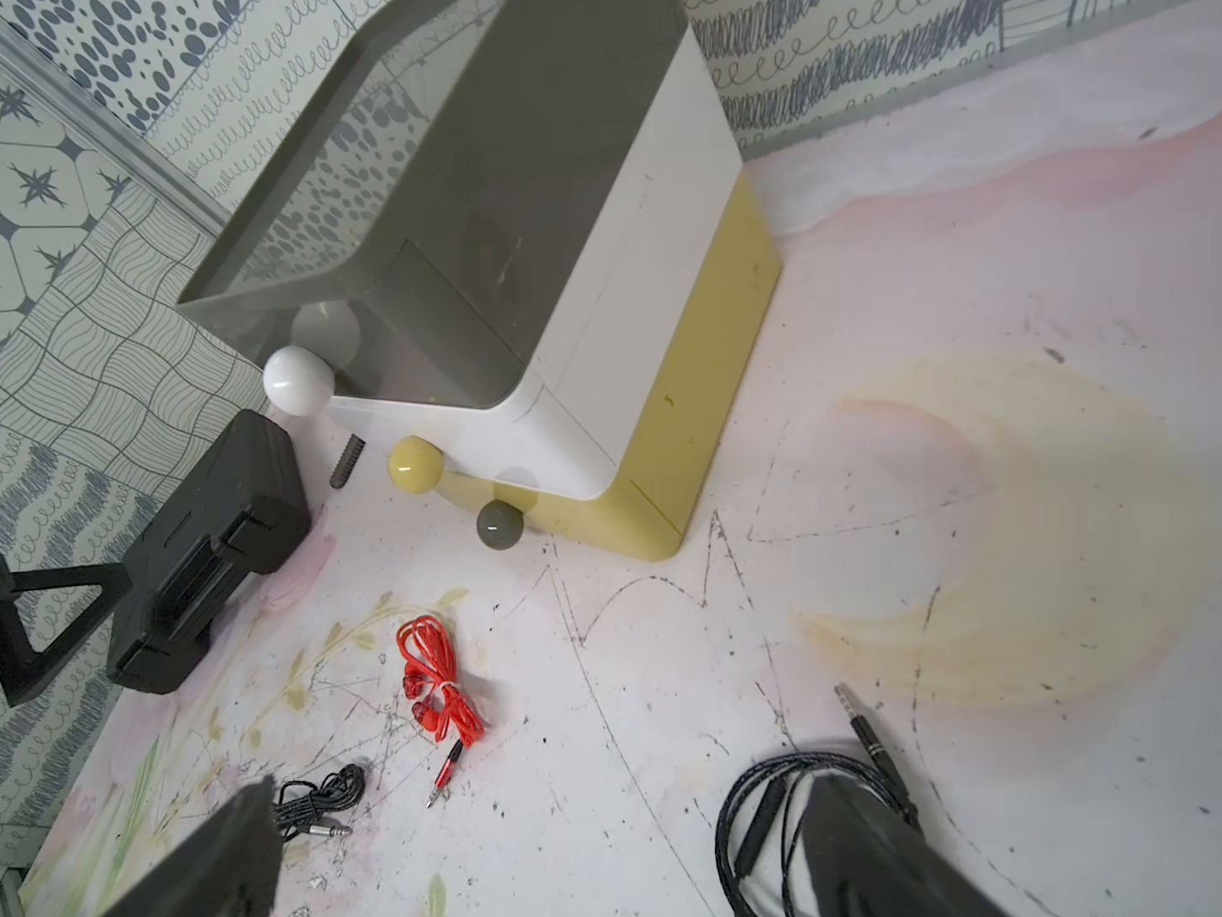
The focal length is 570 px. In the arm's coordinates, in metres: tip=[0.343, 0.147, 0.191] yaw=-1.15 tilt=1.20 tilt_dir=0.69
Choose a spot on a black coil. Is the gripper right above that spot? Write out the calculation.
Black coil: pixel (771, 867)
Going straight down, the gripper lands at: (804, 890)
Gap right in the picture ≈ -0.010 m
Gap up in the picture ≈ 0.007 m
Picture right, in the arm's axes = (cos(yaw), sin(yaw)) = (cos(-1.15), sin(-1.15)) = (0.408, -0.913)
Picture up, in the arm's axes = (-sin(yaw), cos(yaw)) = (0.913, 0.408)
Move = gap right × picture right + gap up × picture up = -0.010 × (0.408, -0.913) + 0.007 × (0.913, 0.408) = (0.002, 0.012) m
Goal = tip + move = (0.343, 0.147) + (0.002, 0.012) = (0.345, 0.159) m
Length of the move = √(0.002² + 0.012²) = 0.012 m
Lined up (within 0.02 m)? 0.012 < 0.02, so yes
